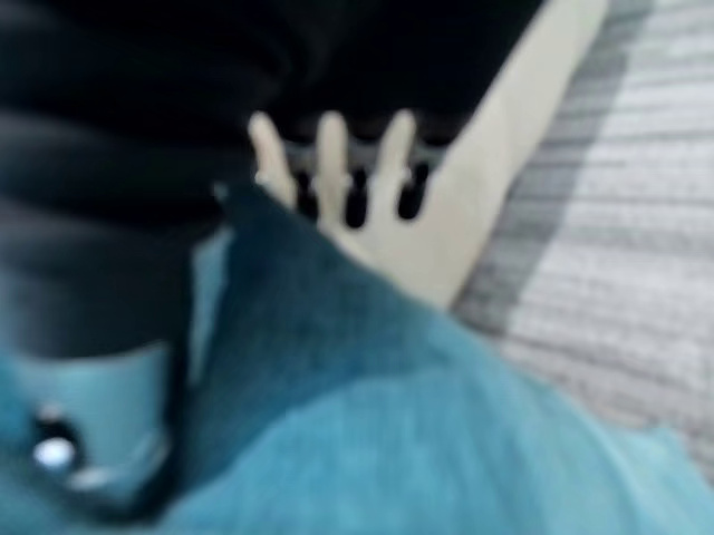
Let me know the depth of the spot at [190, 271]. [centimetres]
6.2 cm
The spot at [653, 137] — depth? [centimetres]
40.4 cm
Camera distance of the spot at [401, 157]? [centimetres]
24.2 cm
